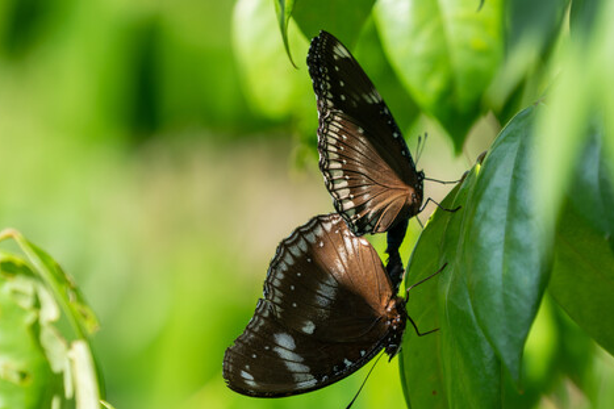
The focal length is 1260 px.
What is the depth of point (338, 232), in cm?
30.7
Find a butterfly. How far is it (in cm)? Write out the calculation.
Pixel: (359, 145)
Endpoints: (322, 32), (391, 226)
Size in the image = √((391 − 322)² + (226 − 32)²) = 206 px
True size ≈ 5.0 cm
Depth = focal length × true size / size in the image = 1260 × 5.0 / 206 = 30.6 cm
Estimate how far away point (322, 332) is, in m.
0.296
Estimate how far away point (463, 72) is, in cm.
28.9
